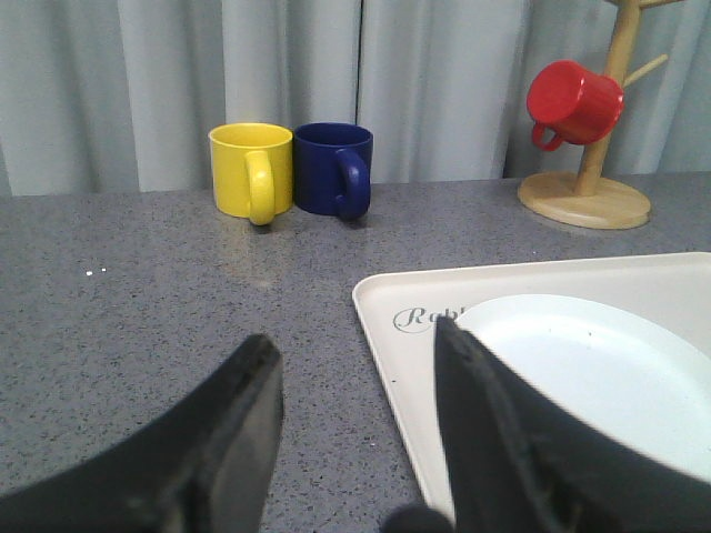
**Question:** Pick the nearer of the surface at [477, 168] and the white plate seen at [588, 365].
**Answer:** white plate seen at [588, 365]

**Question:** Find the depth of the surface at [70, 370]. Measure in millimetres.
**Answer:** 372

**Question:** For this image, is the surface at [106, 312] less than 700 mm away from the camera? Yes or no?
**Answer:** yes

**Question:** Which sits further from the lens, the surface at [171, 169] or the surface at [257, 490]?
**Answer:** surface at [171, 169]

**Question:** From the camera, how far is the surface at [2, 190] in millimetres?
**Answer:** 627

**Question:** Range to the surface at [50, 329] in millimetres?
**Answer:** 411

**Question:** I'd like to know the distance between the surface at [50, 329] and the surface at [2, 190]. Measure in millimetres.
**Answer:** 304

